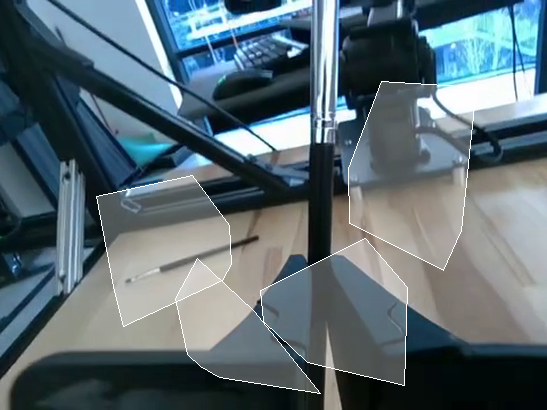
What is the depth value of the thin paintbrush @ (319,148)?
Roughly 90 millimeters.
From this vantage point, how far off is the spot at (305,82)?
Roughly 688 millimeters.
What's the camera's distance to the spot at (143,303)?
Roughly 342 millimeters.
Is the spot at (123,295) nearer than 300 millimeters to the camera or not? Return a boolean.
False
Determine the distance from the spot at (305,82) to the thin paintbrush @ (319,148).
Roughly 637 millimeters.
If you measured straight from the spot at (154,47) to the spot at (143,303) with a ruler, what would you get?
Roughly 3072 millimeters.
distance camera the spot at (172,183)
Roughly 575 millimeters.
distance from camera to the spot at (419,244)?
Roughly 310 millimeters.
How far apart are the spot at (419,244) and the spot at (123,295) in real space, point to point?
Roughly 279 millimeters.
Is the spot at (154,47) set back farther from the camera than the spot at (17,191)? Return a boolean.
True
